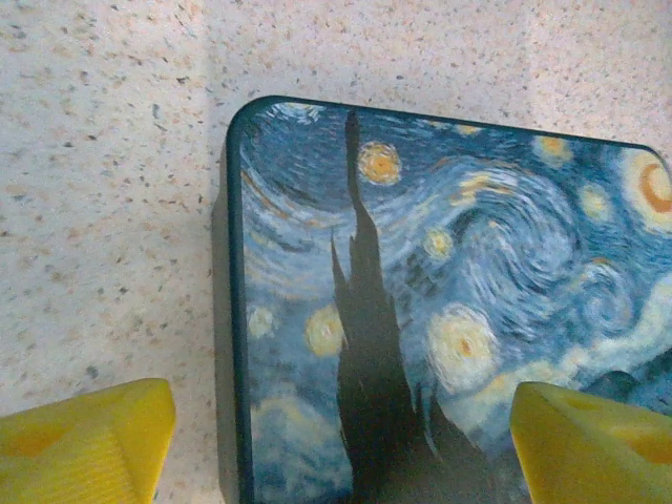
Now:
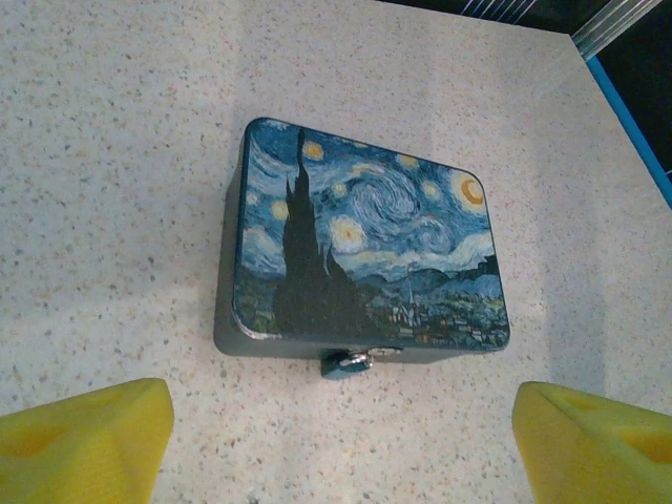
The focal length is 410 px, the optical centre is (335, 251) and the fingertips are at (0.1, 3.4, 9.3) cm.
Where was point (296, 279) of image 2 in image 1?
[375, 489]
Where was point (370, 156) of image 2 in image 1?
[488, 153]
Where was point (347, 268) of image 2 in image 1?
[469, 426]
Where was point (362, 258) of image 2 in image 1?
[495, 394]
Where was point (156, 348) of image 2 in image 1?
out of view
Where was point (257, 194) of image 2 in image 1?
[272, 306]
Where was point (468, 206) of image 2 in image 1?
[653, 220]
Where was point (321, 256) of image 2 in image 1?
[420, 416]
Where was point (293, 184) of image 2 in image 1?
[347, 257]
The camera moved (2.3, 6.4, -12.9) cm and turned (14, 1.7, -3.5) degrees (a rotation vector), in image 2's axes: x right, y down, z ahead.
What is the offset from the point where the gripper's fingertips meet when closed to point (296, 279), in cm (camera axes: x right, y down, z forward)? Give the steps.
Same point in image 1: (375, 489)
Lens distortion: small
Corrected for the turn = (375, 489) rotated by (-14, -1.7, 3.5) degrees = (349, 650)
Disparity in y = 650 - 279 = 371 px
Pixels from centre = 650 - 251 = 399 px
Depth = (focal length * move down - pixels from centre * move ahead) / disparity = (410 * 6.4 - 399 * (-12.9)) / 371 = (2624 - (-5147.1)) / 371 = 7771.1 / 371 = 20.9 cm
Right of the camera = (x - centre x) * depth / focal length = (296 - 335) * 20.9 / 410 = -2.0 cm
Down from the camera = (y - centre y) * depth / focal length = (279 - 251) * 20.9 / 410 = 1.4 cm
From the fingertips = (right, down, depth) - fingertips = (-2.0, 1.4, 20.9) - (0.1, 3.4, 9.3) = (-2.1, -2.0, 11.6) cm
If I closed now, would that point be between the fingertips? no
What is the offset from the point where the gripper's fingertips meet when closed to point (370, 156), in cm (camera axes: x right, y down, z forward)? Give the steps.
Same point in image 1: (488, 153)
Lens distortion: small
Corrected for the turn = (488, 153) rotated by (-14, -1.7, 3.5) degrees = (473, 264)
Disparity in y = 264 - 156 = 108 px
Pixels from centre = 264 - 251 = 13 px
Depth = (focal length * move down - pixels from centre * move ahead) / disparity = (410 * 6.4 - 13 * (-12.9)) / 108 = (2624 - (-167.7)) / 108 = 2791.7 / 108 = 25.8 cm
Right of the camera = (x - centre x) * depth / focal length = (370 - 335) * 25.8 / 410 = 2.2 cm
Down from the camera = (y - centre y) * depth / focal length = (156 - 251) * 25.8 / 410 = -6.0 cm
From the fingertips = (right, down, depth) - fingertips = (2.2, -6.0, 25.8) - (0.1, 3.4, 9.3) = (2.1, -9.4, 16.5) cm
If I closed now, would that point be between the fingertips? no
